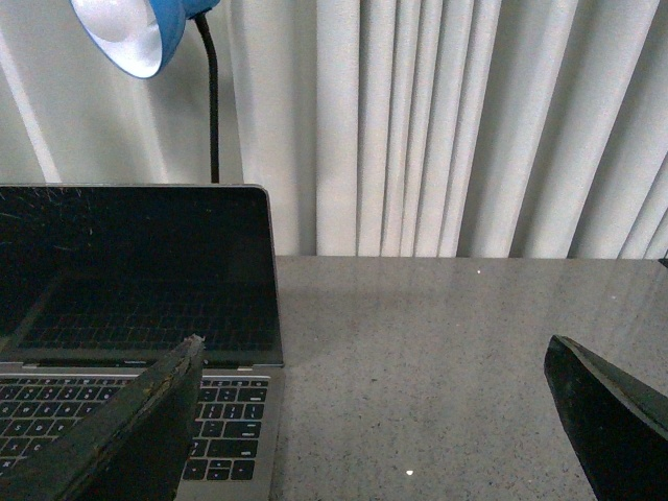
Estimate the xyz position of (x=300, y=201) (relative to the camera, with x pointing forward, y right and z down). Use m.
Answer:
(0.608, -0.050, -0.078)

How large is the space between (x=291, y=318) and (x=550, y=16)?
45.0cm

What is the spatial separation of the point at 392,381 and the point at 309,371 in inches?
3.40

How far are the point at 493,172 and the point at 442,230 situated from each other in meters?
0.11

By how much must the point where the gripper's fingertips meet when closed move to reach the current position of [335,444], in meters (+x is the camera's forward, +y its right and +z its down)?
(0.258, -0.007, 0.141)

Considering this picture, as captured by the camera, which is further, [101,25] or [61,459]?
[101,25]

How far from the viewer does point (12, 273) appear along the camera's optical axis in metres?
0.36

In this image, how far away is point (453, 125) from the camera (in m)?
0.51

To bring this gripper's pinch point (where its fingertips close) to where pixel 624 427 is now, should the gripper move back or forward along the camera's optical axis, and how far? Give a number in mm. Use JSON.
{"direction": "back", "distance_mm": 24}

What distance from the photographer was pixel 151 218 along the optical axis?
32.4 centimetres

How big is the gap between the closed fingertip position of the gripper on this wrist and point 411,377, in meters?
0.35

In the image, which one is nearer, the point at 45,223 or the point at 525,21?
the point at 45,223

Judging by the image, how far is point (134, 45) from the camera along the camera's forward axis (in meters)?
0.36

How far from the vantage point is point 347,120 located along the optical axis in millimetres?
509

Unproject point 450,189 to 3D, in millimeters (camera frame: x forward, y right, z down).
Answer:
(571, 159, -91)

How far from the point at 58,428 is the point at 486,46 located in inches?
22.61

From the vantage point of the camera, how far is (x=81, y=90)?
0.52 meters

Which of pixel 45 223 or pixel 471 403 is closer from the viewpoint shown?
pixel 45 223

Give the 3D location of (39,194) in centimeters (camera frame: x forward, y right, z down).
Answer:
(31.1, -22.3, -4.6)

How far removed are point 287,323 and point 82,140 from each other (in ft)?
1.21

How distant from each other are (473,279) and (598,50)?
12.34 inches

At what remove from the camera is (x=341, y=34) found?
1.499ft

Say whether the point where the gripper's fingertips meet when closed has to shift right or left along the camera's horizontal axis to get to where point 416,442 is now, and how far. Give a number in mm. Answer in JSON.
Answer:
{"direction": "right", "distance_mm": 64}

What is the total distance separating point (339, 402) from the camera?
0.40m

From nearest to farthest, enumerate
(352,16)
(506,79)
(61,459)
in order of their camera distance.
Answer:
(61,459), (352,16), (506,79)

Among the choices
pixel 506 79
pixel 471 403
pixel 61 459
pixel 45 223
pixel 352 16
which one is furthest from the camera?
pixel 506 79

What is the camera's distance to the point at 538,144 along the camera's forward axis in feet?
1.90
